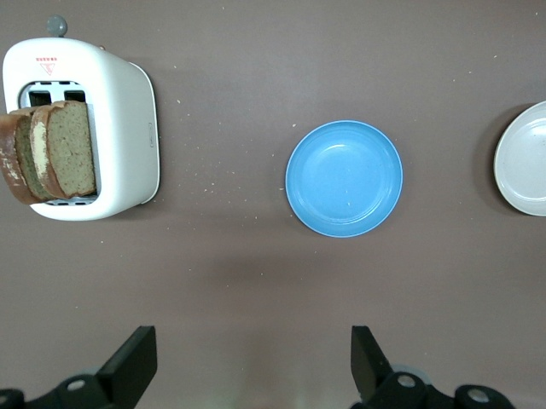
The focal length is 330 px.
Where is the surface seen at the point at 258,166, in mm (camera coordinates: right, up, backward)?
(-30, 72, -573)

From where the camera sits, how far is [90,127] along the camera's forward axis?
0.401 metres

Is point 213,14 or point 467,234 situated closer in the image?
point 213,14

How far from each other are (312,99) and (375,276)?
341 mm

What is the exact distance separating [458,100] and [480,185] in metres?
0.154

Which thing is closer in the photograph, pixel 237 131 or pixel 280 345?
pixel 237 131

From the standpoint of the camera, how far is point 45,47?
0.381 meters

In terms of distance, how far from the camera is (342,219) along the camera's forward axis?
58.6cm

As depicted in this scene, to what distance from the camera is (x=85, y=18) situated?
52.1cm

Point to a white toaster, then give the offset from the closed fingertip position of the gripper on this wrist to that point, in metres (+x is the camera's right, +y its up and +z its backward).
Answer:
(124, 119), offset (-0.187, 0.177, -0.262)

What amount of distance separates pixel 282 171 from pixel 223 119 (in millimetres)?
133

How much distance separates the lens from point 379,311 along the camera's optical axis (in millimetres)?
631

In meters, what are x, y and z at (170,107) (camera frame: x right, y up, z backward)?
(-0.177, 0.168, -0.550)

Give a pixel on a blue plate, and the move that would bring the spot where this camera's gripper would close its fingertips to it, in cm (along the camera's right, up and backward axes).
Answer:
[343, 178], offset (12.7, 11.4, -40.9)

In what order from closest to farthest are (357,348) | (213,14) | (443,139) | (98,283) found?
(357,348) → (213,14) → (443,139) → (98,283)

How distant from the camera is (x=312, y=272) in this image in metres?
0.613

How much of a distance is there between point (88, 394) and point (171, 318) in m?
0.570

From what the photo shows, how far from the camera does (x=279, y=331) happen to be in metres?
0.636

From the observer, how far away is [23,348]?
0.636 m
